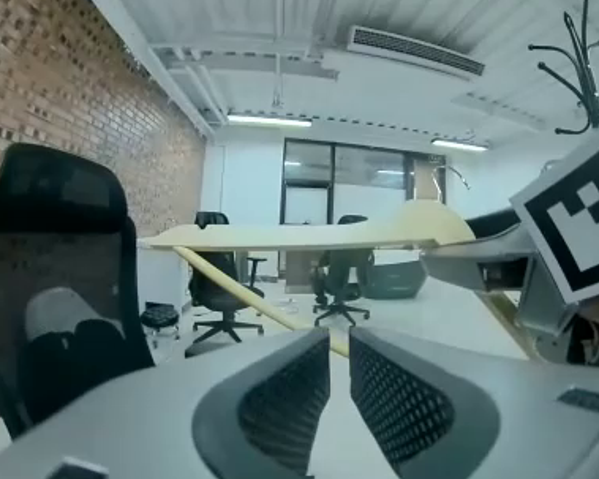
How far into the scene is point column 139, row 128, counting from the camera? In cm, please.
276.8 cm
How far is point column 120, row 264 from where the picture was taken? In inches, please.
31.1 in
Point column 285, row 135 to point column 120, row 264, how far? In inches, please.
228.6 in
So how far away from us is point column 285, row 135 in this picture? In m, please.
5.872 m
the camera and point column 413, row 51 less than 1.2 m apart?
No
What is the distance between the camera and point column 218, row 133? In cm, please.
562.8 cm
